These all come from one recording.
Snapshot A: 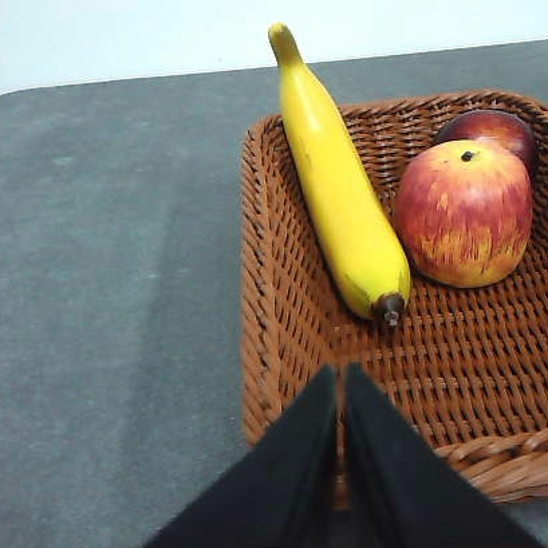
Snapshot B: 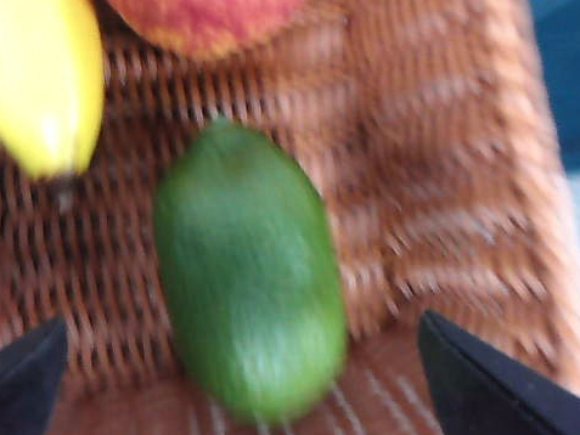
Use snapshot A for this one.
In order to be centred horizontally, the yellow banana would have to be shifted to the left.
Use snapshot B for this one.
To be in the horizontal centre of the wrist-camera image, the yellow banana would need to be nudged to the right.
